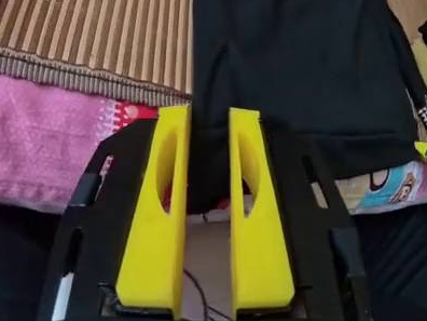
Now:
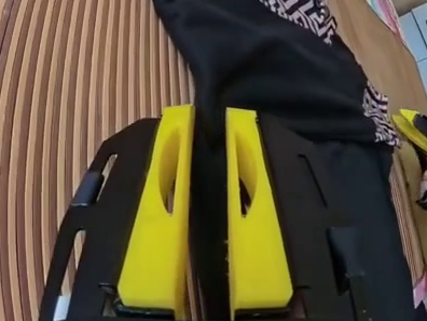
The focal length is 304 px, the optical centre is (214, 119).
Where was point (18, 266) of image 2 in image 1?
out of view
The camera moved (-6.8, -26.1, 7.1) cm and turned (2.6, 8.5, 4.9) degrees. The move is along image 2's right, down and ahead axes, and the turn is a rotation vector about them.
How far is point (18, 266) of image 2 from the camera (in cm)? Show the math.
Match in image 1: out of view, so can't triangulate
Estimated depth ≈ 12.8 cm
